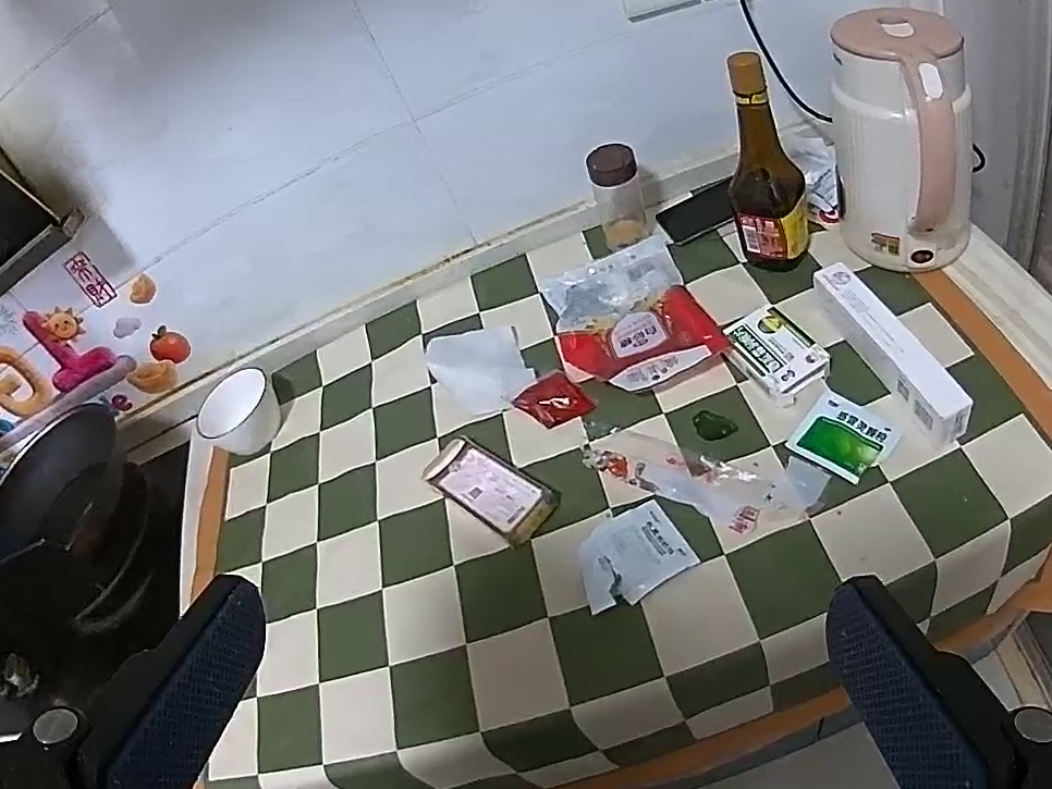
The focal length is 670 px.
- What width must the gripper clear to close on the torn white packet at (637,552)?
- Probably around 8.6 cm.
- The pink flat box at (493,489): how wide?
- Probably around 5.9 cm.
- Compare the depth of the small red sachet at (551,397) and the green-and-cream checked table at (440,695). Which is farther?
- Farther: the small red sachet
- Which object, the brown bottle at (761,182) or the green packet at (843,441), has more distance to the camera?
- I think the brown bottle.
- Now find how far the white cup at (239,413) is from the crumpled tissue at (474,359).
- Just about 31.1 cm.
- Looking at this photo, what's the depth of the pink flat box at (493,489)?
- The pink flat box at (493,489) sits about 59.5 cm away.
